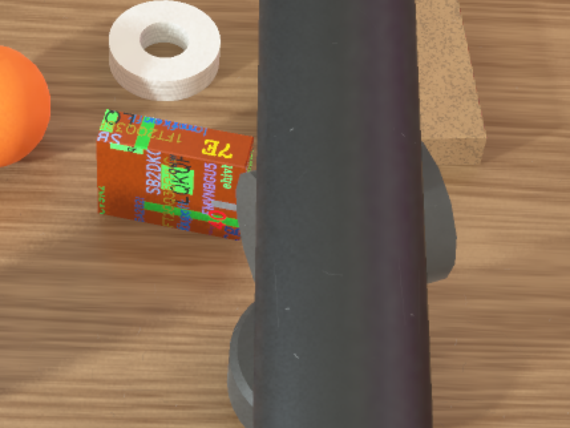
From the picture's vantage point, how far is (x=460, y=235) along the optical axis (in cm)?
97.5

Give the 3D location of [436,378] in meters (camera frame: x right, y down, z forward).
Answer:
(0.084, 0.091, 0.912)

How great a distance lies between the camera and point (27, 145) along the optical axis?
0.952 m

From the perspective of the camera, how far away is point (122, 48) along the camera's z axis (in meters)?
1.023

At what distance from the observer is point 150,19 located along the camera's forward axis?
1040 millimetres

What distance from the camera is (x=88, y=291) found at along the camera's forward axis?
36.59 inches

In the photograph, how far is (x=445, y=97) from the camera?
3.301ft

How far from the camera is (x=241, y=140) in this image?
0.917 meters

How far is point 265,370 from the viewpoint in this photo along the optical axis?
52.3 cm
